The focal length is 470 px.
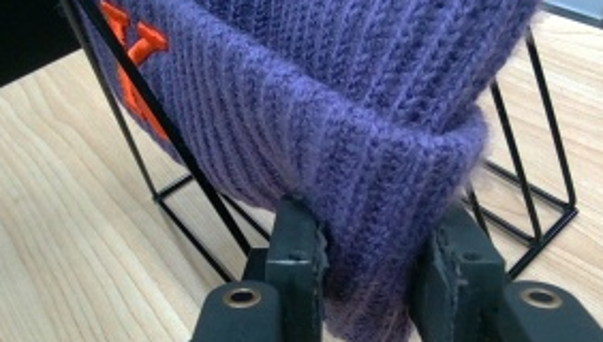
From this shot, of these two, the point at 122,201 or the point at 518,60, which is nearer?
the point at 122,201

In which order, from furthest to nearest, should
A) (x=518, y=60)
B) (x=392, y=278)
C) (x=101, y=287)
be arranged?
(x=518, y=60) → (x=101, y=287) → (x=392, y=278)

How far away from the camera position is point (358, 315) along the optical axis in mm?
92

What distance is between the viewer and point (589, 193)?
247 mm

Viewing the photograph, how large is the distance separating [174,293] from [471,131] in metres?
0.217

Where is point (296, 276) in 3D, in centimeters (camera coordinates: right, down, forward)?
(-0.1, 1.6, 7.1)

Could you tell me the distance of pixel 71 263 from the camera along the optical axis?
0.280 metres

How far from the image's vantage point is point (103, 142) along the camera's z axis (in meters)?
0.358

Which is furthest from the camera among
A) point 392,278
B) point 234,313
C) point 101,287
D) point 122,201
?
point 122,201

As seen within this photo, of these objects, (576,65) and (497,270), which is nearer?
(497,270)

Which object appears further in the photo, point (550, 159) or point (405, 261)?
point (550, 159)

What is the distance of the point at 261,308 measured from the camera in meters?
0.064

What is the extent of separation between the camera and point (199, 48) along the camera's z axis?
0.085m

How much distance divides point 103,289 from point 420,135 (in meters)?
0.244

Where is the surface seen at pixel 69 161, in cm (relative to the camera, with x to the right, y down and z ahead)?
(-16.9, -0.7, 35.0)

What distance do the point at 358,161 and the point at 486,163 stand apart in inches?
8.95

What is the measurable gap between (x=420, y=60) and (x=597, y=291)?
0.656ft

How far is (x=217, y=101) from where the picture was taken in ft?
0.297

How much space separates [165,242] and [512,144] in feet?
0.650

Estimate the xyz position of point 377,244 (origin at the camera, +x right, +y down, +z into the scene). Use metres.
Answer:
(0.013, 0.013, 0.079)

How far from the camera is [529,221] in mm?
242

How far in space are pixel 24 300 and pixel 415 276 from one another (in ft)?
0.859

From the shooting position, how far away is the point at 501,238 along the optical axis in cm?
23.7
